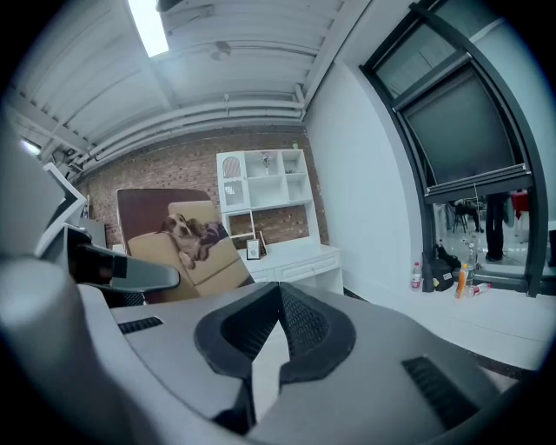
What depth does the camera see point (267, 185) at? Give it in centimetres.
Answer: About 164 centimetres.
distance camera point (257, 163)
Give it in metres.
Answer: Depth: 1.58 metres.
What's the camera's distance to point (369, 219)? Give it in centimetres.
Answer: I'd say 110 centimetres.
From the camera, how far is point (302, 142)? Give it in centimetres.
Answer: 185 centimetres from the camera.
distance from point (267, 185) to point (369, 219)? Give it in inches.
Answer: About 48 inches apart.
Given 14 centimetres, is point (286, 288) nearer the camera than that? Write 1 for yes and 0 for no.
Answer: 1
